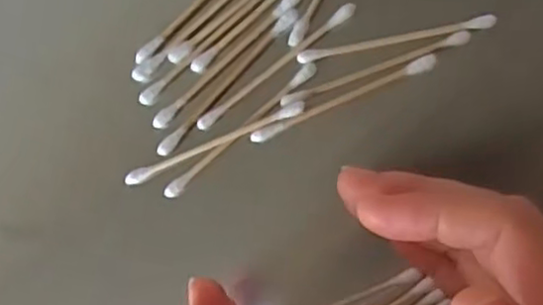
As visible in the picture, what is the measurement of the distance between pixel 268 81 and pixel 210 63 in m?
0.02

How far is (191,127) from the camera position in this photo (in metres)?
0.26

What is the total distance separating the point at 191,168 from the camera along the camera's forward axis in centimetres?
25.9

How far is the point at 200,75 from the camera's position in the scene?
0.851 ft

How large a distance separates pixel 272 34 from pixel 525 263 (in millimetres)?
127

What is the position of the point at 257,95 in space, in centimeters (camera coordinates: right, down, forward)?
(-0.5, -2.2, 25.7)

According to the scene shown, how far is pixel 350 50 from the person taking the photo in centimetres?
25.1

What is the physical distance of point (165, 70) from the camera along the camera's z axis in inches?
10.29

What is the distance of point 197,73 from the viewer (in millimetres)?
260

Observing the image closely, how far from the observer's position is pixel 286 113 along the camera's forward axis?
24.9cm

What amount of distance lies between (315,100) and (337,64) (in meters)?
0.02

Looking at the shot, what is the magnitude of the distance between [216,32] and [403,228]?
4.35 inches

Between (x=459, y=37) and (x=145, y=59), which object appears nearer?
(x=459, y=37)

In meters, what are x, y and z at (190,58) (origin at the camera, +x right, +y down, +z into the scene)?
(-0.030, -0.035, 0.260)

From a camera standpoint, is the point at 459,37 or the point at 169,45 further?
the point at 169,45

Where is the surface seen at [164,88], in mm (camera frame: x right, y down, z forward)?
(-40, -24, 262)

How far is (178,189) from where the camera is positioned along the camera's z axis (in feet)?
0.85

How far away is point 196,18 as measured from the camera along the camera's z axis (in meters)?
0.26

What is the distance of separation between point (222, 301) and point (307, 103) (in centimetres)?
7.6
